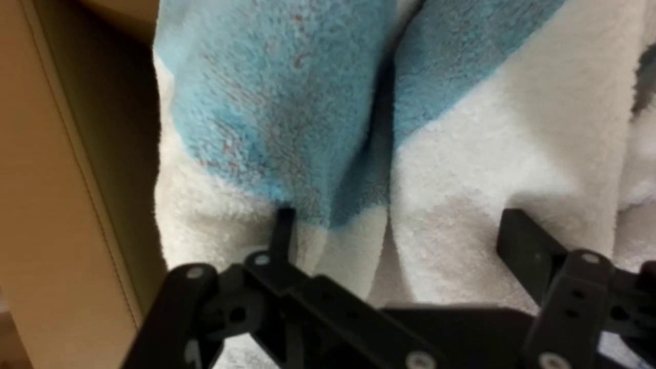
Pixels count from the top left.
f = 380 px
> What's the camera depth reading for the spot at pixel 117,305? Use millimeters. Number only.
272
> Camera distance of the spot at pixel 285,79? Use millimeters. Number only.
136
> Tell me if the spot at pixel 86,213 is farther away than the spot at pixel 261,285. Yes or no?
Yes.
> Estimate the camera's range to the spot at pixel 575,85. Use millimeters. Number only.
132
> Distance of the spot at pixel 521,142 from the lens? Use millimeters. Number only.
141
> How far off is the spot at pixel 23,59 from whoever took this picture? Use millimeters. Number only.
249
